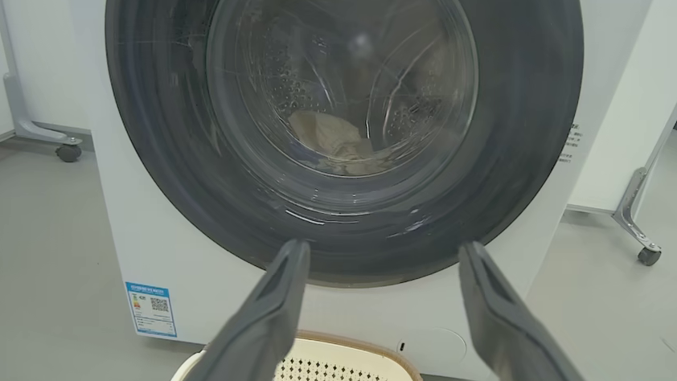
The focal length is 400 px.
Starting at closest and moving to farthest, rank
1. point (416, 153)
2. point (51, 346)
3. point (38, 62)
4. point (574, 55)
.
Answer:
point (574, 55)
point (416, 153)
point (51, 346)
point (38, 62)

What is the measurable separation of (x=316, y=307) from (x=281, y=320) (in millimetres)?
517

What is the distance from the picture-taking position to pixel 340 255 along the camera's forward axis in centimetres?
48.6

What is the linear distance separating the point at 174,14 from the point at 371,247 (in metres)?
0.33

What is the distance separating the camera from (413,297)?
1.814ft

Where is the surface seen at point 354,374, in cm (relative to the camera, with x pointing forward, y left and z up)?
(54.8, -2.3, -25.8)

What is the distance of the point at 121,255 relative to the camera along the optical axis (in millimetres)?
584

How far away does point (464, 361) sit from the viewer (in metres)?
0.60

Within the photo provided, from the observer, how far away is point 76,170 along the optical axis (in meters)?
1.24

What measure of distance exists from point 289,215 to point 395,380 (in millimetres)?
264

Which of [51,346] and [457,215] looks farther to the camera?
[51,346]

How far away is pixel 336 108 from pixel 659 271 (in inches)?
43.48

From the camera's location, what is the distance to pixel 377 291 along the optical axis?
557 mm

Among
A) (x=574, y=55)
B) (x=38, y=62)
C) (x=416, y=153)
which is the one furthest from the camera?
(x=38, y=62)

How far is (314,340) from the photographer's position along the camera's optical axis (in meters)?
0.55

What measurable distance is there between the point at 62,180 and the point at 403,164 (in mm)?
1097

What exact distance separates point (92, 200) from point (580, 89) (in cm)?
115.6

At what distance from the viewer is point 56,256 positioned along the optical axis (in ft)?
2.91

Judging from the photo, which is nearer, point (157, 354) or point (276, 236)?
point (276, 236)

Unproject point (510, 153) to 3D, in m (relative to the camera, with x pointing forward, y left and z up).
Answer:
(0.409, -0.186, 0.039)

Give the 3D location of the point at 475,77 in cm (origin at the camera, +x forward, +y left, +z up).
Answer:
(40.7, -14.6, 12.0)

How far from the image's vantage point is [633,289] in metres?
0.93

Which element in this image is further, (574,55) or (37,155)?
(37,155)
